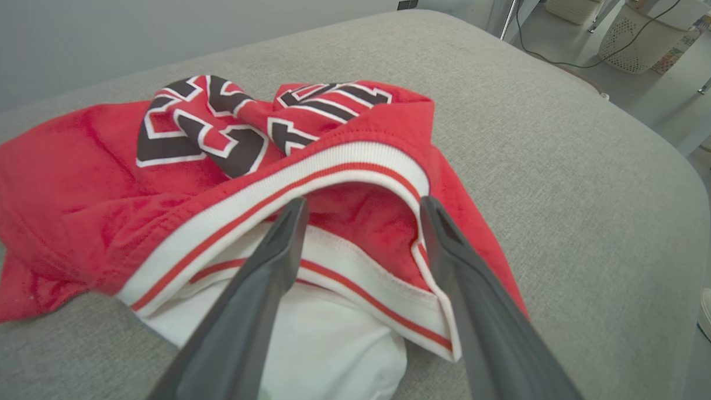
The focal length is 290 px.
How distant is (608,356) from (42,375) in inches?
11.60

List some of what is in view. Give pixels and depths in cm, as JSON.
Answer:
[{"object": "white sleeve", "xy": [318, 349], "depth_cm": 11.4}]

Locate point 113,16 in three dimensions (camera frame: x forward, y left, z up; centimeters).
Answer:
(35.0, 32.4, 24.4)

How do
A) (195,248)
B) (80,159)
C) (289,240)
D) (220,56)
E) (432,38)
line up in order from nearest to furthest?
(289,240) < (195,248) < (80,159) < (220,56) < (432,38)

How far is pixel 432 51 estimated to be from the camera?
35.5 centimetres

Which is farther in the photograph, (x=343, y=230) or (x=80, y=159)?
(x=80, y=159)

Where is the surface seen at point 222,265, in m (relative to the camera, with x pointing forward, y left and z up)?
(0.123, 0.057, -0.028)

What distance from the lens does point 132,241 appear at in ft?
0.33

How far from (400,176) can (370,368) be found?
7.8 centimetres

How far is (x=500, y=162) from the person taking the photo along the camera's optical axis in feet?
0.80

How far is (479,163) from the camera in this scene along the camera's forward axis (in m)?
0.24

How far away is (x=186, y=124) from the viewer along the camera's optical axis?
135 mm

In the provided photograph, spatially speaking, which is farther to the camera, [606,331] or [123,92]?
[123,92]

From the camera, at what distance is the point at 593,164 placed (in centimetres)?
27.6

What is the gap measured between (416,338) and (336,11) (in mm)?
615

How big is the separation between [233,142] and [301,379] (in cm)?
10.5

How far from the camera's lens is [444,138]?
0.25 meters

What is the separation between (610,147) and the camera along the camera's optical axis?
30.1 cm
